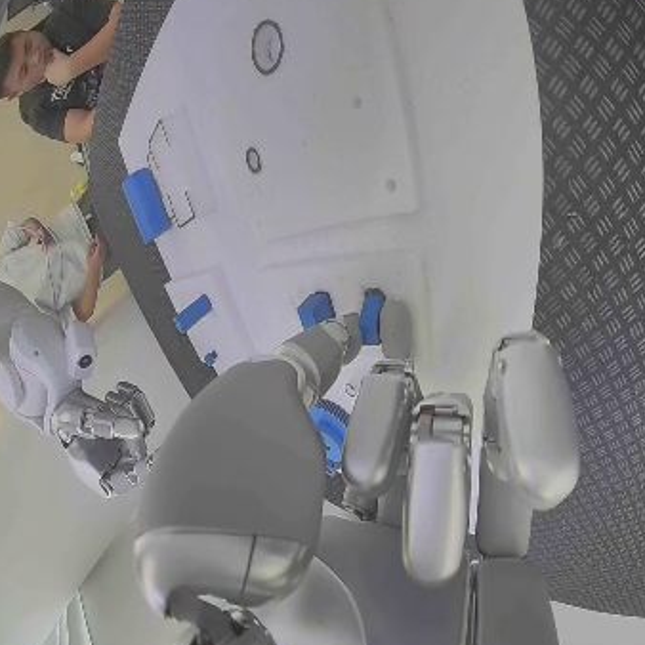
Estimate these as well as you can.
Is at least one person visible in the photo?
Yes, on the left side.
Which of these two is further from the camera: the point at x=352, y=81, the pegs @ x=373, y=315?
The pegs @ x=373, y=315.
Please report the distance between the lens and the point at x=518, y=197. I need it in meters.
0.078 m.
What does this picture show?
A metallic robot hand reaches over a white surface with several blue parts on it, while people and another robot arm are visible off to the left.
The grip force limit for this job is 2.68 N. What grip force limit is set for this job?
The grip force limit is 2.68 N.
